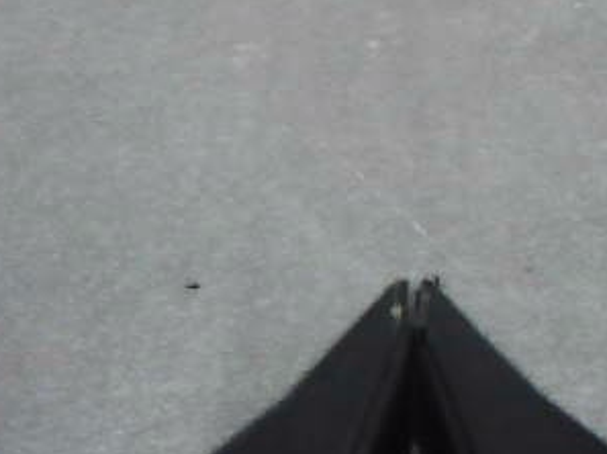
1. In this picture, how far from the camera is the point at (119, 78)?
36.8 centimeters.
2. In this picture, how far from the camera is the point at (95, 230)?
30.4 centimeters.
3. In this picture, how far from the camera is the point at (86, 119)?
34.8 centimeters.
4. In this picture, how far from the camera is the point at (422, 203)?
30.2 centimeters.
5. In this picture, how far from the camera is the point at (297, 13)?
39.7 centimeters.
